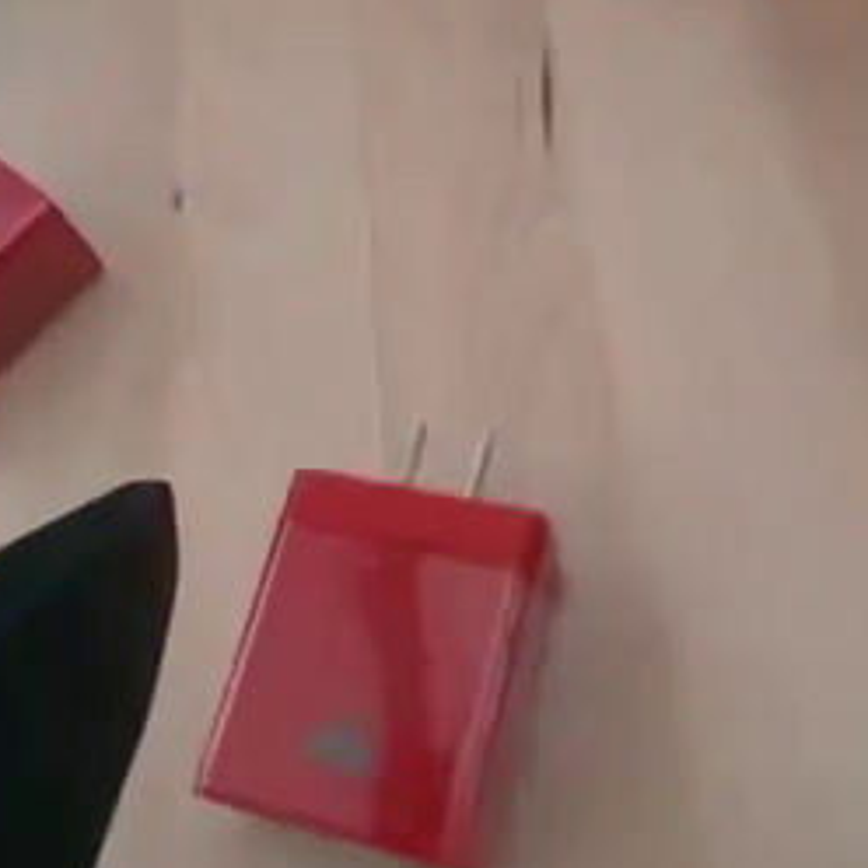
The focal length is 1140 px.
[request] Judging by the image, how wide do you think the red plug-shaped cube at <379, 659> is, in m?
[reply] 0.043m
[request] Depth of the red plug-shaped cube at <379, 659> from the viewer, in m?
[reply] 0.177m
